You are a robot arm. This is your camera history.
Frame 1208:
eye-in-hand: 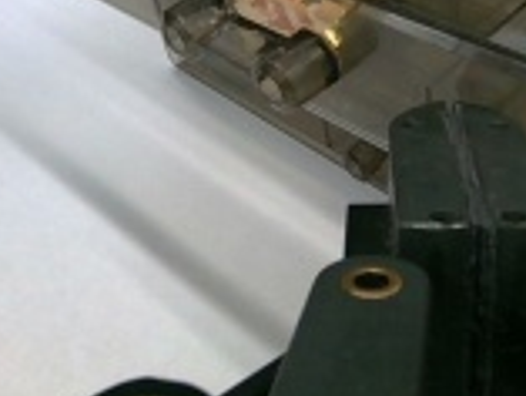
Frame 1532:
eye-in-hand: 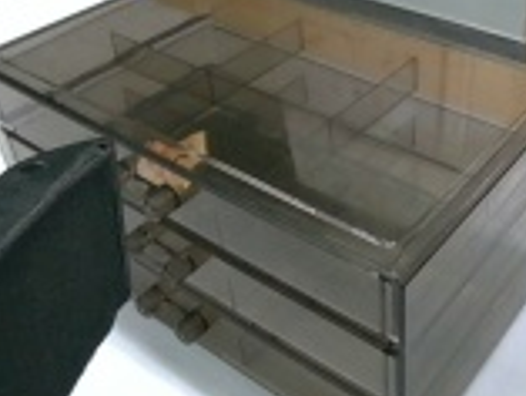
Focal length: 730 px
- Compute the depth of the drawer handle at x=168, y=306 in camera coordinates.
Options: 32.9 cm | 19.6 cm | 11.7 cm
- 32.9 cm
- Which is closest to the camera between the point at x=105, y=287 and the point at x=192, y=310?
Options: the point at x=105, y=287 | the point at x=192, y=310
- the point at x=105, y=287
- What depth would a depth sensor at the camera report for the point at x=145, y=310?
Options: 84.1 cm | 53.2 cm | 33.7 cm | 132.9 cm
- 33.7 cm
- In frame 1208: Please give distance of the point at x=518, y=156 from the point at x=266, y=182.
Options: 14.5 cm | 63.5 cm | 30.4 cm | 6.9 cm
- 14.5 cm
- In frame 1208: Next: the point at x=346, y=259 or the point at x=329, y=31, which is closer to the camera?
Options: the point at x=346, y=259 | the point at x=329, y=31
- the point at x=346, y=259
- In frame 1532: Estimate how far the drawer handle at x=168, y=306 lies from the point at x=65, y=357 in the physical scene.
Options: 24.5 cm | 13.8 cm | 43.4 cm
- 24.5 cm
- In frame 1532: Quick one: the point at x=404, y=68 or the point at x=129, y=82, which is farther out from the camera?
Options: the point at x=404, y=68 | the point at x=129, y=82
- the point at x=129, y=82
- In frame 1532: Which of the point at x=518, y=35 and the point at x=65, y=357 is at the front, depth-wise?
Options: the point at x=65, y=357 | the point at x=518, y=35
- the point at x=65, y=357
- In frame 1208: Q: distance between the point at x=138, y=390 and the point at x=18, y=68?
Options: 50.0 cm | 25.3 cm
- 25.3 cm
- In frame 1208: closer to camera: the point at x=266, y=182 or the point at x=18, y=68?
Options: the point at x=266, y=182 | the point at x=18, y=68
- the point at x=266, y=182
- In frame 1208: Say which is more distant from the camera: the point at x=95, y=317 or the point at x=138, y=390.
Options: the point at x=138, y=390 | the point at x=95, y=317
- the point at x=95, y=317
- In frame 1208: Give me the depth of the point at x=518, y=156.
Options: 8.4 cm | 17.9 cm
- 8.4 cm
